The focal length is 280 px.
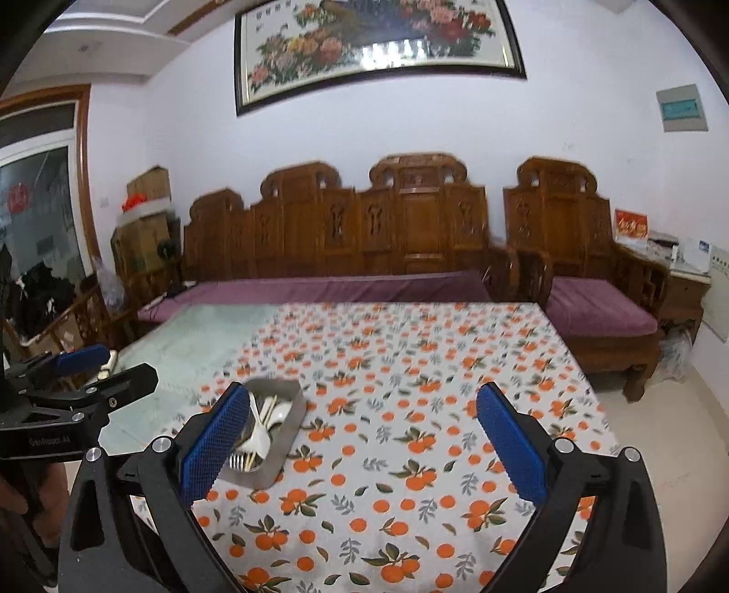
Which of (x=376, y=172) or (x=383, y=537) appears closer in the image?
(x=383, y=537)

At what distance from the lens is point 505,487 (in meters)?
0.293

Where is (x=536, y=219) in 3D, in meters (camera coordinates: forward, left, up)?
(1.232, -0.924, 0.469)

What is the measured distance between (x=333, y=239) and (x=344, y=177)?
370 millimetres

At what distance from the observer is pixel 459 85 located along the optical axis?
3.622 ft

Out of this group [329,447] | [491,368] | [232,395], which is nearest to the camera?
[232,395]

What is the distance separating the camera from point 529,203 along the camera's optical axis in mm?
1226

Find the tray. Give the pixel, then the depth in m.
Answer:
(294, 422), 0.431 m

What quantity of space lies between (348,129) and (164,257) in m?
1.496

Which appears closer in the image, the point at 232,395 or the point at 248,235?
the point at 232,395

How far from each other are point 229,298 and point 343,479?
1.340 meters

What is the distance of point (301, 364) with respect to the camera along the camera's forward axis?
0.632 meters

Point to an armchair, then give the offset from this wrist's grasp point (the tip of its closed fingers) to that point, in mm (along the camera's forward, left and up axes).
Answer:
[602, 310], offset (685, -948, 25)

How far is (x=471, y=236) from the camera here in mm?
1349

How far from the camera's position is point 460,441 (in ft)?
1.267

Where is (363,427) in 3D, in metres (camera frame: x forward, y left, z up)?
(0.443, -0.001, -0.201)

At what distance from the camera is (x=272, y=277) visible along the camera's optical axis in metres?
1.693

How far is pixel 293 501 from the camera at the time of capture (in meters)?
0.316

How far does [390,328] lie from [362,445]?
38.6cm
